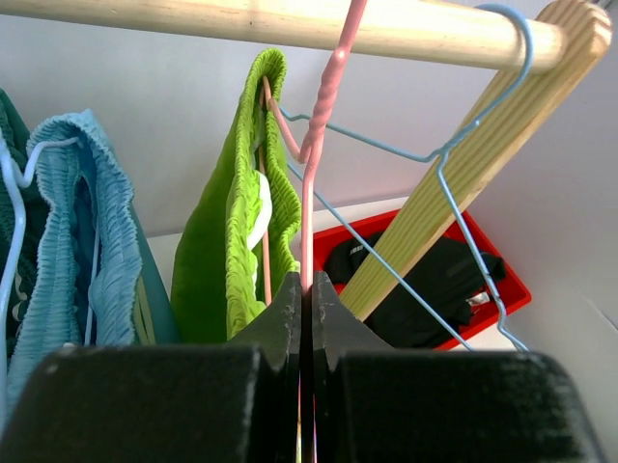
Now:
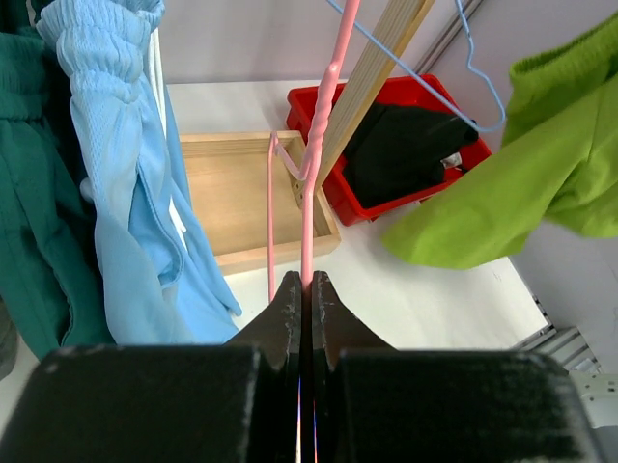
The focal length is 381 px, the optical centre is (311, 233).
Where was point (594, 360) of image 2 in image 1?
out of view
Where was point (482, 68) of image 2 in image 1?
[505, 191]
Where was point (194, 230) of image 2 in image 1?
hidden
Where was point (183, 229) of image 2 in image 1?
hidden
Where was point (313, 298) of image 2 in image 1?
on the gripper
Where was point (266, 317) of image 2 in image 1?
on the gripper
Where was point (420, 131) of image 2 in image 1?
[442, 271]
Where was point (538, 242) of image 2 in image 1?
[584, 384]
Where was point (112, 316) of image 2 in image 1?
out of view
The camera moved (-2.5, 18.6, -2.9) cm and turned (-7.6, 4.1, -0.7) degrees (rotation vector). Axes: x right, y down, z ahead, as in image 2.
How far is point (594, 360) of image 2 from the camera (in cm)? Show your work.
Match in image 1: out of view, so can't triangulate
Depth ~ 80.2 cm
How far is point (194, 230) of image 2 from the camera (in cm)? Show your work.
Match in image 1: hidden, so can't triangulate
Depth ~ 50.0 cm
